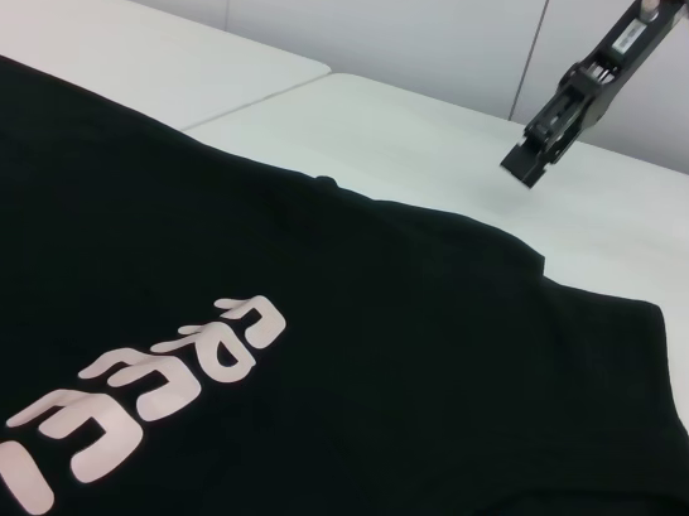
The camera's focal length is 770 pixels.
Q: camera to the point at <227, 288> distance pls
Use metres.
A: It's 0.423 m away.
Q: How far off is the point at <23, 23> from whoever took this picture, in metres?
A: 0.778 m or so.
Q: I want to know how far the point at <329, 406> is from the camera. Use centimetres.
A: 35.4 cm from the camera.
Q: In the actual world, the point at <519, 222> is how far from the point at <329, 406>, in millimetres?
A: Around 292 mm, point to point.
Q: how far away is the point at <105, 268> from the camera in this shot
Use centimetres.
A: Roughly 41.5 cm.
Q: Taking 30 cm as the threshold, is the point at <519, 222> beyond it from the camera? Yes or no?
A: yes
